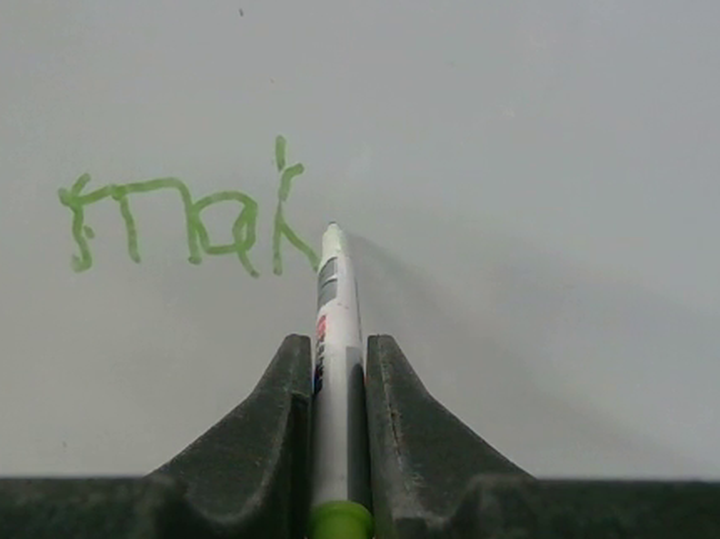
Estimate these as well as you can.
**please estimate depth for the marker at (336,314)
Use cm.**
16 centimeters

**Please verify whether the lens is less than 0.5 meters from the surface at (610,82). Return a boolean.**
true

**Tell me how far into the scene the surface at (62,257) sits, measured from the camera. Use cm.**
24 centimeters

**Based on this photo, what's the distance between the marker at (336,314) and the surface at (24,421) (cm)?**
17 centimeters

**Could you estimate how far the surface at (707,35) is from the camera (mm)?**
206 millimeters

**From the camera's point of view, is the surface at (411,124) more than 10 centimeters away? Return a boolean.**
true

